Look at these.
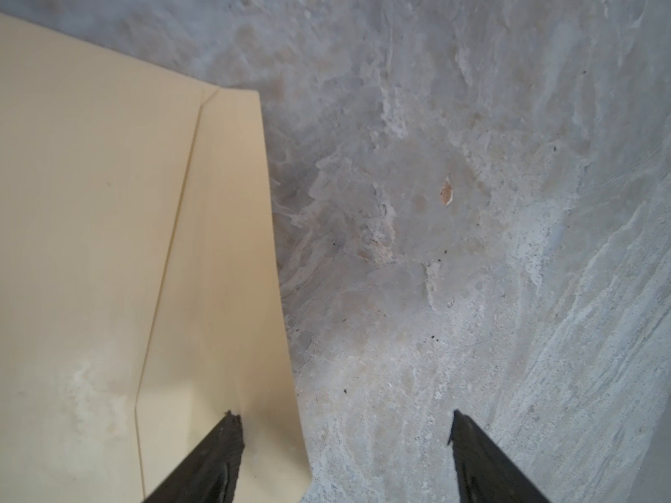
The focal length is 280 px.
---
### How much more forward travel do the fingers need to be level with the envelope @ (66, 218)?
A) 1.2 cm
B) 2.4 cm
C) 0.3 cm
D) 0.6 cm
B)

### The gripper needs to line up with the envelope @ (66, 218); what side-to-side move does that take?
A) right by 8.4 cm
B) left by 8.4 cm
B)

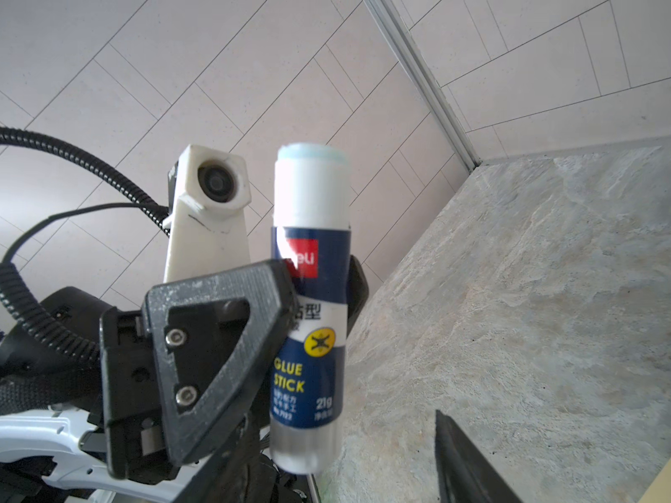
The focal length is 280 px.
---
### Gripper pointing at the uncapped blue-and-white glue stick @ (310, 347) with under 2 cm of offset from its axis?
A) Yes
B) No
B)

